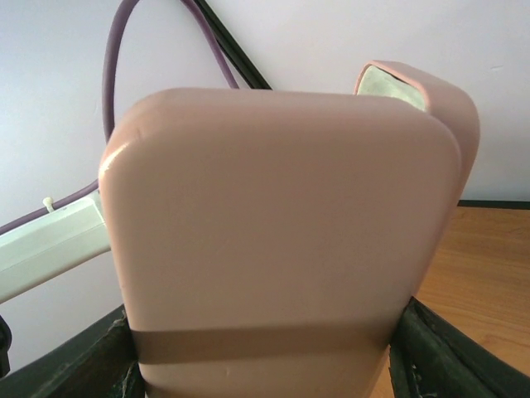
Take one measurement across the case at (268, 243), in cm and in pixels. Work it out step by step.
True span ≈ 7.4 cm
Opposite edges: (114, 264), (449, 219)
Span in pixels = √((449 - 114)² + (264 - 219)²) = 338 px
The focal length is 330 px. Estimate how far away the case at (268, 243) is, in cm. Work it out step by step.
Depth = focal length × true span / span in pixels = 330 × 7.4 / 338 = 7.2 cm
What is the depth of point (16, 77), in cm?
58.6
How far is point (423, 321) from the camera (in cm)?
7.7
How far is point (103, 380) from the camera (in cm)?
7.4
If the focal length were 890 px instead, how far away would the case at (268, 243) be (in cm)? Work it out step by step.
Depth = focal length × true span / span in pixels = 890 × 7.4 / 338 = 19.5 cm
